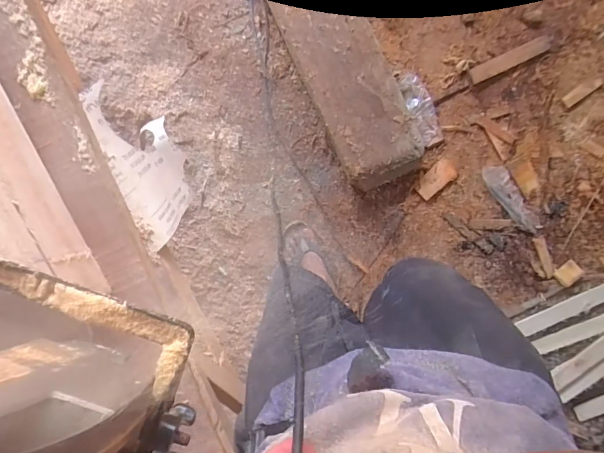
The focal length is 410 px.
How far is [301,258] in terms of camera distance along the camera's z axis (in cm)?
117.6

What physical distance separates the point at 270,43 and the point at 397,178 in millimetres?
543

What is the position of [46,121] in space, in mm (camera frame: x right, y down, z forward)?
(-245, -100, 391)

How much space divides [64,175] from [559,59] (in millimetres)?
1345

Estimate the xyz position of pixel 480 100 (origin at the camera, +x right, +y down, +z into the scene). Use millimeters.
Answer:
(535, -376, 1219)

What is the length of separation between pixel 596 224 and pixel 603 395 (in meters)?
0.518

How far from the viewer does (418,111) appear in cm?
120.6

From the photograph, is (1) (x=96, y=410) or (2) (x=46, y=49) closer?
(1) (x=96, y=410)

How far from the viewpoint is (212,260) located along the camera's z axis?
120.6 centimetres

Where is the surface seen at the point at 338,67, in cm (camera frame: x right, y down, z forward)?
(10.1, -43.8, 112.1)

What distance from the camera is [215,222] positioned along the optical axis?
120.8cm

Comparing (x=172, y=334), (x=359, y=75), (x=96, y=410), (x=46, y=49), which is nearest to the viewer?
(x=96, y=410)

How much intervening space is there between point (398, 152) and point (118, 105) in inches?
31.95

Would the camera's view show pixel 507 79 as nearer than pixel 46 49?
No

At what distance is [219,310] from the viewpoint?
47.52 inches

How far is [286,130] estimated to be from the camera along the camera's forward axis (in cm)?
120.9

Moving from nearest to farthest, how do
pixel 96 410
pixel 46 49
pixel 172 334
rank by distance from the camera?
1. pixel 96 410
2. pixel 172 334
3. pixel 46 49

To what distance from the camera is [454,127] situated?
122.5 cm

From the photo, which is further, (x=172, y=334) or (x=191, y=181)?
(x=191, y=181)

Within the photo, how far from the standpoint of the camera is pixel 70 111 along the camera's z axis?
39.1 cm

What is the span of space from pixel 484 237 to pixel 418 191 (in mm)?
248

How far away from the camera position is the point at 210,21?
3.914 ft

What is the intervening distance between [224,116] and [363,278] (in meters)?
0.635
